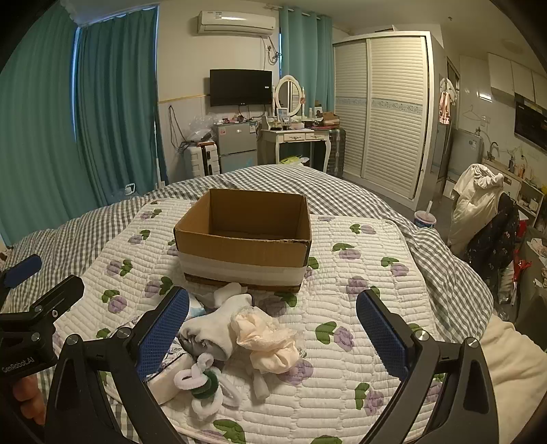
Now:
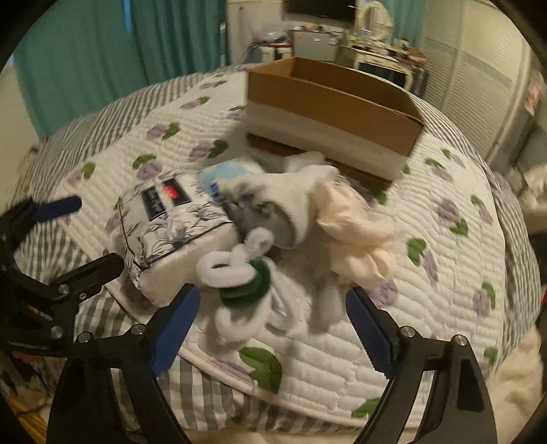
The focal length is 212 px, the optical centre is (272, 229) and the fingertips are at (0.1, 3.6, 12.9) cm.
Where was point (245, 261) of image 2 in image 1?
[200, 372]
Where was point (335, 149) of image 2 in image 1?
[248, 278]
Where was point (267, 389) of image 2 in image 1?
[238, 442]
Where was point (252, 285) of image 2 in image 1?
[207, 385]
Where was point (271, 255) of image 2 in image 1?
[217, 364]
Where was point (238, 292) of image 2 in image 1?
[200, 390]
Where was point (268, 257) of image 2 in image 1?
[215, 366]
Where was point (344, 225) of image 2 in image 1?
[252, 343]
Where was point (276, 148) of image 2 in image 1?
[208, 281]
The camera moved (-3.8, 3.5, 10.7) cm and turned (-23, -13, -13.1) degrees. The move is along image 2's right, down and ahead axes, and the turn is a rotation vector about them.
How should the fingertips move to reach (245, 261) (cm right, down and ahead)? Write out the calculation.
Match in image 1: (200, 372)
Lens distortion: too large to triangulate
Depth by eye ≈ 13.7 cm
Right of the camera = (x − centre x) × depth ÷ focal length = (245 − 272) × 13.7 ÷ 212 = -1.7 cm
Down from the camera = (y − centre y) × depth ÷ focal length = (261 − 229) × 13.7 ÷ 212 = 2.1 cm
Offset = (right, down, depth) − fingertips = (-1.7, 2.1, 13.7) − (0.1, 3.6, 12.9) = (-1.8, -1.5, 0.8) cm
Is that point where the fingertips would close? maybe
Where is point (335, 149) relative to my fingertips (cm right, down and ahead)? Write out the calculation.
Match in image 1: (248, 278)
Lens distortion: too large to triangulate
Depth by eye ≈ 23.1 cm
Right of the camera ≈ 7.5 cm
Down from the camera ≈ -9.4 cm
Offset = (right, down, depth) − fingertips = (7.5, -9.4, 23.1) − (0.1, 3.6, 12.9) = (7.4, -13.0, 10.2) cm
Is that point where the fingertips would close? no
